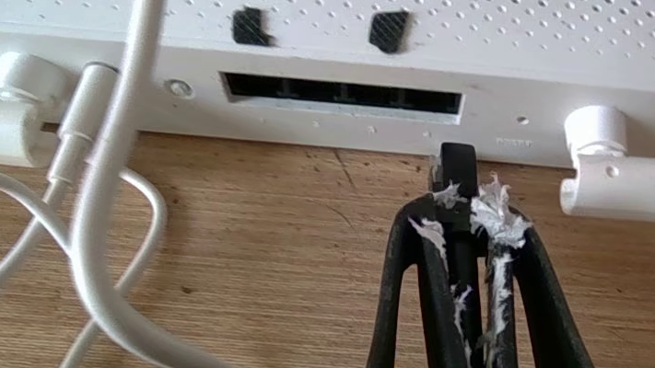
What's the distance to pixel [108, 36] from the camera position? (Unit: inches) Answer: 5.5 inches
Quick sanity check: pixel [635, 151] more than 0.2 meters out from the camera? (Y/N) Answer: N
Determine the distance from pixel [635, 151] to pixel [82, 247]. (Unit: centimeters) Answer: 12.5 centimeters
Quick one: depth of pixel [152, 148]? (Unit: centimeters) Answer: 16.5 centimeters
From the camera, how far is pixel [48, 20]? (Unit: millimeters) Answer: 142 millimeters
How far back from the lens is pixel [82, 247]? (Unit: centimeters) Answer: 6.3 centimeters
